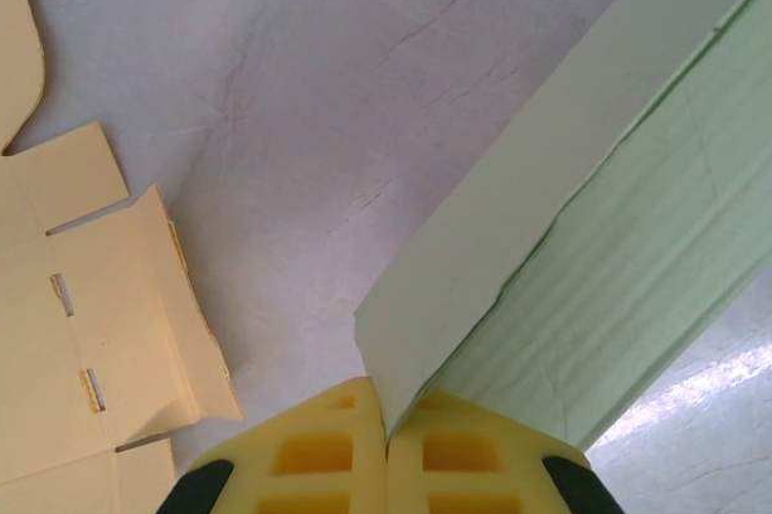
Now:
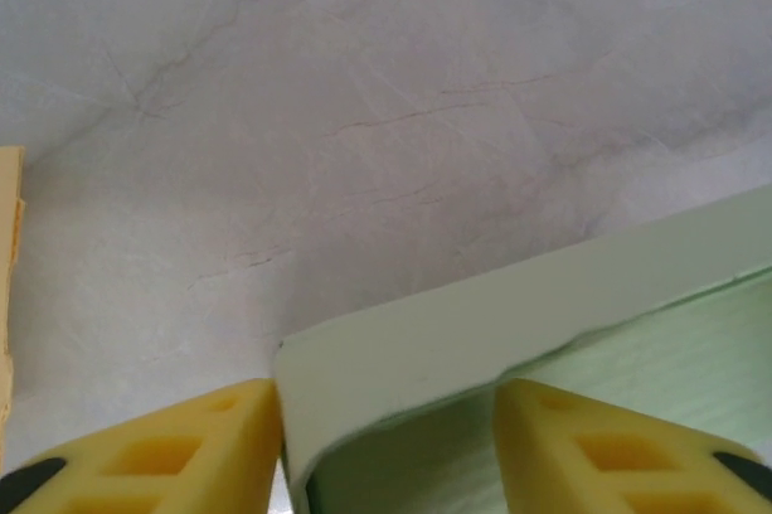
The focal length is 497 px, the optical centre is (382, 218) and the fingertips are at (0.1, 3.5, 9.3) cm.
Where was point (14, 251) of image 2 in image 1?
[181, 259]
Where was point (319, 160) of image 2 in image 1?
[383, 89]
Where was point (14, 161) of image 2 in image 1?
[156, 196]
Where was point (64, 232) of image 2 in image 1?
[218, 237]
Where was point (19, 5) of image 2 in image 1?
[123, 84]
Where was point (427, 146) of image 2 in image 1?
[480, 24]
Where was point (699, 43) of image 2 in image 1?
out of view
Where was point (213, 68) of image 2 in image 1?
[265, 56]
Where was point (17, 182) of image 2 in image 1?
[163, 209]
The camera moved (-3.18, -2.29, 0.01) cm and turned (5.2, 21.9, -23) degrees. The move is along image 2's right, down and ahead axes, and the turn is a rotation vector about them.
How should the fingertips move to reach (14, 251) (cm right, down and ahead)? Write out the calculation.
Match in image 1: (181, 259)
Lens distortion: small
With the camera's turn undone = (181, 259) rotated by (-5.2, -21.9, 23) degrees = (-103, 171)
Disparity in x = -103 - 14 = -117 px
Pixels from centre = -103 - 382 = -485 px
Depth = (focal length · move right - pixels from centre · move ahead) / disparity = (497 · (-3.18) - (-485) · 0.01) / (-117) = (-1580.46 - (-4.85)) / (-117) = -1575.61 / (-117) = 13.5 cm
Right of the camera = (x - centre x) · depth / focal length = (14 - 382) · 13.5 / 497 = -10.0 cm
Down from the camera = (y - centre y) · depth / focal length = (251 - 218) · 13.5 / 497 = 0.9 cm
Offset = (right, down, depth) - fingertips = (-10.0, 0.9, 13.5) - (0.1, 3.5, 9.3) = (-10.1, -2.6, 4.2) cm
Would the fingertips close on that exact spot? no
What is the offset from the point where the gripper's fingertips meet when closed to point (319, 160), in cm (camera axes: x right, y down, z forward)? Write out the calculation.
Match in image 1: (383, 89)
Lens distortion: small
With the camera's turn undone = (383, 89) rotated by (-5.2, -21.9, 23) degrees = (236, 102)
Disparity in x = 236 - 319 = -83 px
Pixels from centre = 236 - 382 = -146 px
Depth = (focal length · move right - pixels from centre · move ahead) / disparity = (497 · (-3.18) - (-146) · 0.01) / (-83) = (-1580.46 - (-1.46)) / (-83) = -1579 / (-83) = 19.0 cm
Right of the camera = (x - centre x) · depth / focal length = (319 - 382) · 19.0 / 497 = -2.4 cm
Down from the camera = (y - centre y) · depth / focal length = (160 - 218) · 19.0 / 497 = -2.2 cm
Offset = (right, down, depth) - fingertips = (-2.4, -2.2, 19.0) - (0.1, 3.5, 9.3) = (-2.5, -5.7, 9.7) cm
Would the fingertips close on that exact spot? no
